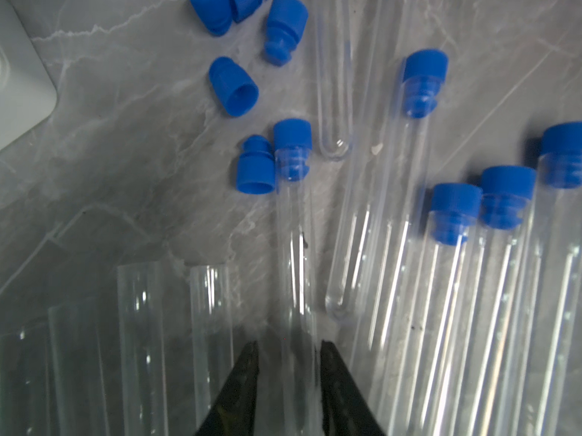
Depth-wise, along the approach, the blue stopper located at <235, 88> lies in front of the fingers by 1.9 in.
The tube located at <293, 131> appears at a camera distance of 3.8 in.
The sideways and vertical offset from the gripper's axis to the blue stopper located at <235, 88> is 0.9 in to the left and 3.3 in up.
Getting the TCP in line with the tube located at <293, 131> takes 0.0 in to the left and 2.8 in up.
